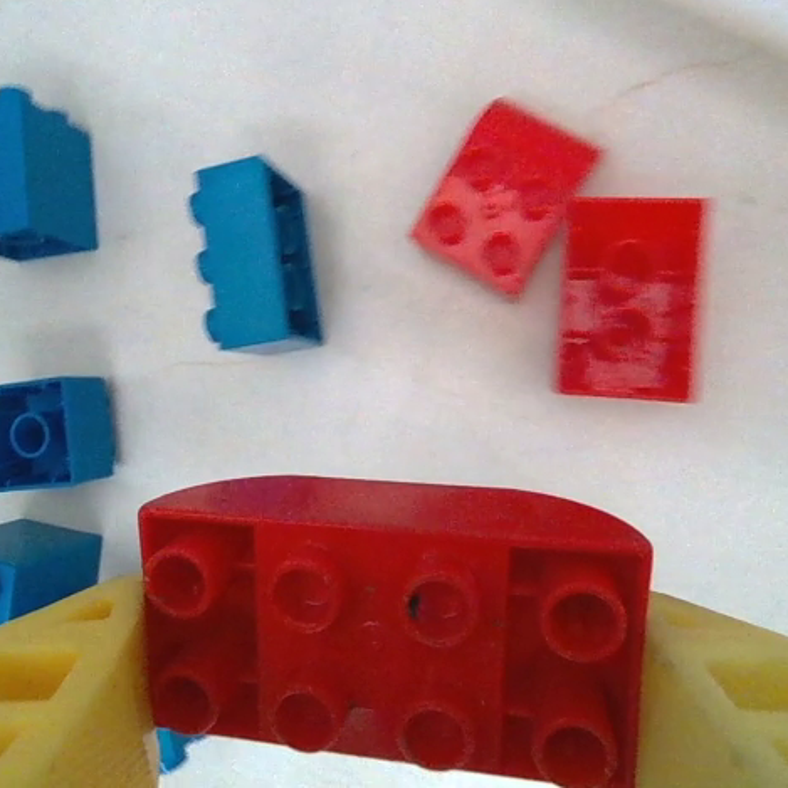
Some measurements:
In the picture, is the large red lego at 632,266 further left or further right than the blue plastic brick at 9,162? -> right
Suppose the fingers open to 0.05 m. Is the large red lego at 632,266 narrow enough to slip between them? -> yes
